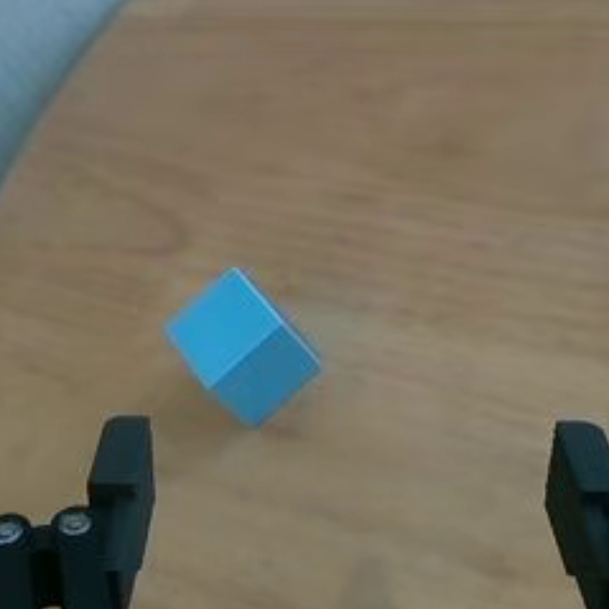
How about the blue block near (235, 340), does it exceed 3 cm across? yes
